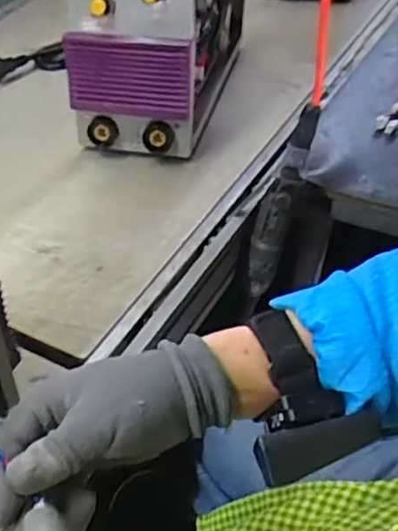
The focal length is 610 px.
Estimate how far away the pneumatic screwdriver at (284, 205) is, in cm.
68.1
